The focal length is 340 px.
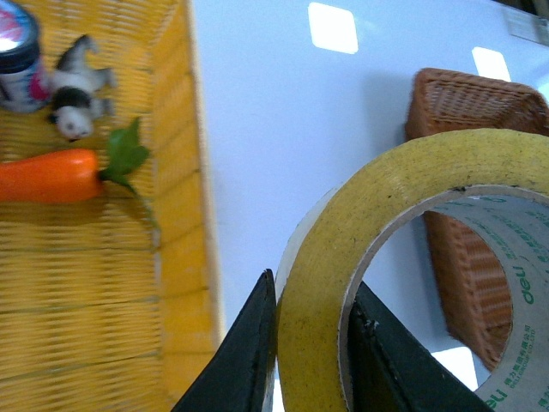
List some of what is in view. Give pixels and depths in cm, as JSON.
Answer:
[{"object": "toy animal", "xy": [78, 86], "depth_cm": 28.1}]

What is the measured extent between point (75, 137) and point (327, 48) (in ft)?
1.129

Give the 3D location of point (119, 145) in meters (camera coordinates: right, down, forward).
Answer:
(-0.134, -0.056, 0.295)

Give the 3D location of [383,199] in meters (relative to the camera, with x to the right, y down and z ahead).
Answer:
(0.026, -0.003, 0.083)

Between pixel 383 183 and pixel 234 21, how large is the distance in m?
0.418

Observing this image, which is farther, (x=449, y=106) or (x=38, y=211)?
(x=449, y=106)

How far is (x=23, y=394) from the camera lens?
9.46 inches

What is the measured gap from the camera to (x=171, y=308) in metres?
0.279

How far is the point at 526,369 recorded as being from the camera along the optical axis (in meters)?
0.113

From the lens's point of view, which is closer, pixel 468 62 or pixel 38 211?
pixel 38 211

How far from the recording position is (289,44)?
44.7 cm

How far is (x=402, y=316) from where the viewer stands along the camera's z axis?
1.248 ft

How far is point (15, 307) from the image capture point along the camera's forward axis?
25.3 centimetres

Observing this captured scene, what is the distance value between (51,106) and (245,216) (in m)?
0.194

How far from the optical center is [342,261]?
3.22 inches

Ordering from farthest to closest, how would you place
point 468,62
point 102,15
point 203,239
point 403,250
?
point 468,62
point 403,250
point 102,15
point 203,239

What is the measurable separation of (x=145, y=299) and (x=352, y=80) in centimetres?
37.9

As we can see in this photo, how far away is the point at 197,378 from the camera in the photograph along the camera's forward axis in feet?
0.202
